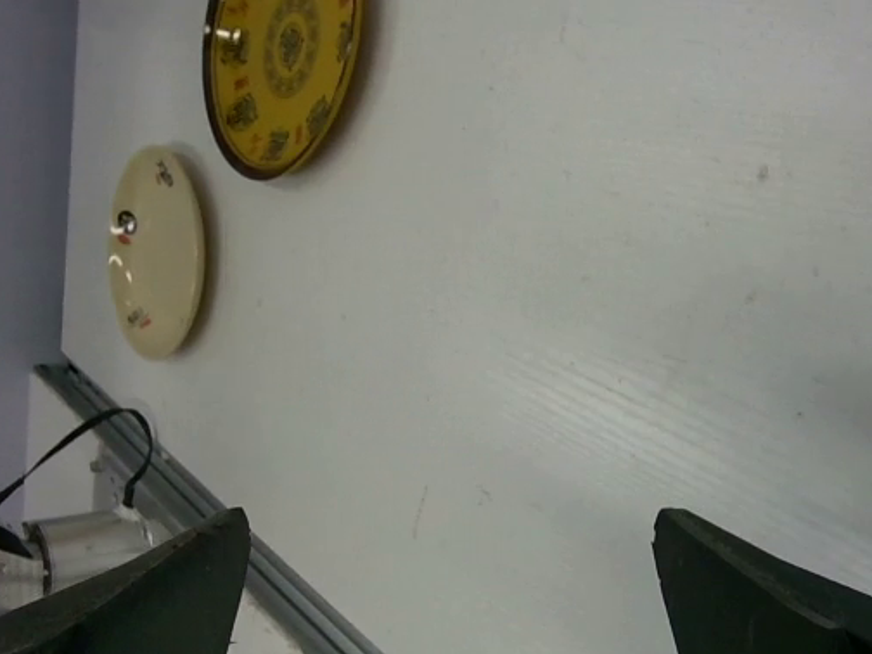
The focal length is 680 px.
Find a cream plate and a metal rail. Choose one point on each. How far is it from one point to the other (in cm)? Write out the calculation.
Cream plate: pixel (158, 241), depth ≈ 49.9 cm
Metal rail: pixel (173, 497), depth ≈ 51.4 cm
Difference across the image ≈ 19.1 cm
Depth difference = 51.4 - 49.9 = 1.5 cm
Straight-line distance = √(difference across the image² + depth difference²) = √(19.1² + 1.5²) = 19.2 cm
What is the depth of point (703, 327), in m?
0.230
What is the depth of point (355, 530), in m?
0.369
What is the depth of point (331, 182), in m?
0.360
